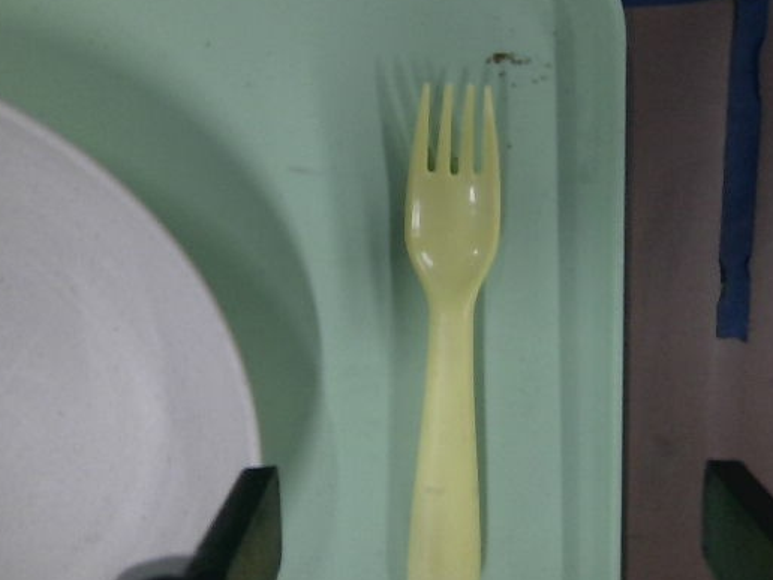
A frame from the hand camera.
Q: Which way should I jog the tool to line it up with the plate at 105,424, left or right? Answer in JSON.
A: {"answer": "left"}
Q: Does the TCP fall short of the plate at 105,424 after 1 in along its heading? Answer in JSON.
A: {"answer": true}
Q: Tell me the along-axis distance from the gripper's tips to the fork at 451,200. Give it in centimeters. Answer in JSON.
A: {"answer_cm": 4.6}
